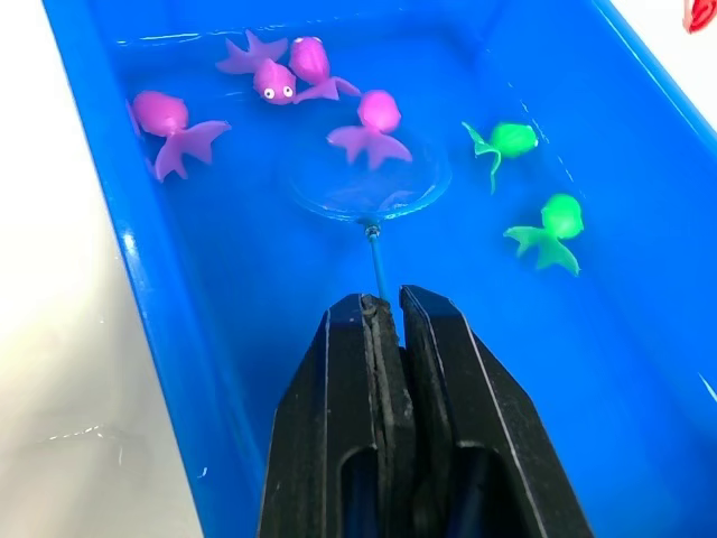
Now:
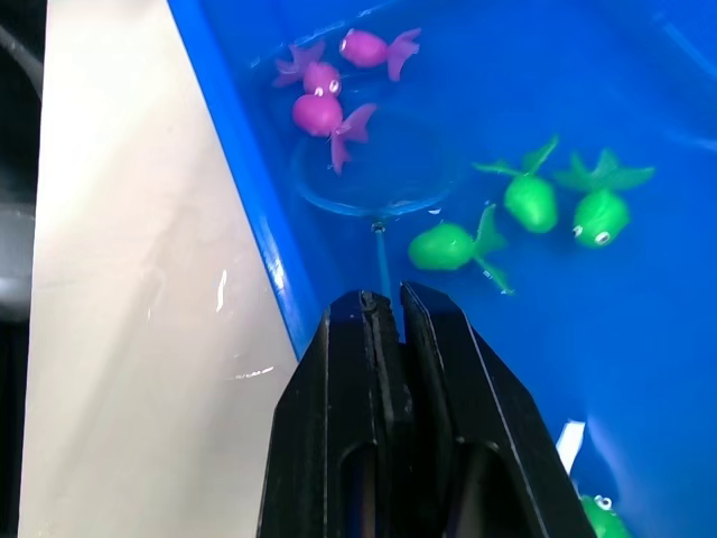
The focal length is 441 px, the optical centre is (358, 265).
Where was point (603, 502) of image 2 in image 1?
out of view
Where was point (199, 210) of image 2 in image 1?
[23, 216]
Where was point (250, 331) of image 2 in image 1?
[87, 386]
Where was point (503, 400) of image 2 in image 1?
on the gripper
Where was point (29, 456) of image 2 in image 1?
out of view
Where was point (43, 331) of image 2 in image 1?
out of view
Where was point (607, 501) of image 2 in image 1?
out of view
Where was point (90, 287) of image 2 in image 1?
out of view
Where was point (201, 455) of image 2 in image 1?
out of view
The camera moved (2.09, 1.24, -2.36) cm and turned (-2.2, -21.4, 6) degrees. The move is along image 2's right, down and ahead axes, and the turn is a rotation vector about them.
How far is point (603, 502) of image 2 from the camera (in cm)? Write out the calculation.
Match in image 1: out of view, so can't triangulate
Depth by eye: about 13.5 cm
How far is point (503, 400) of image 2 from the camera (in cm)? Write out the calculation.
Match in image 1: it moves with the camera, so can't triangulate
Depth by eye: about 6.1 cm
